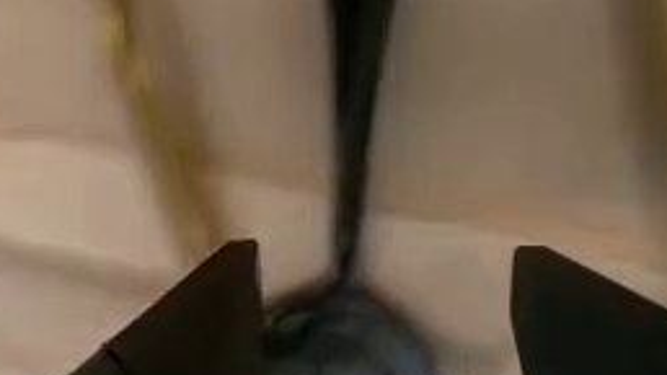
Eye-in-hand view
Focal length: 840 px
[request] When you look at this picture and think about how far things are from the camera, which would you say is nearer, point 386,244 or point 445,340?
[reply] Should be point 386,244.
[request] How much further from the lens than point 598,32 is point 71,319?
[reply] 92 mm more distance.
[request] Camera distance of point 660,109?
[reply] About 103 mm.
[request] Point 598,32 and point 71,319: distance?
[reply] 136 mm or so.
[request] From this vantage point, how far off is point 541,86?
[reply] 104 mm or so.
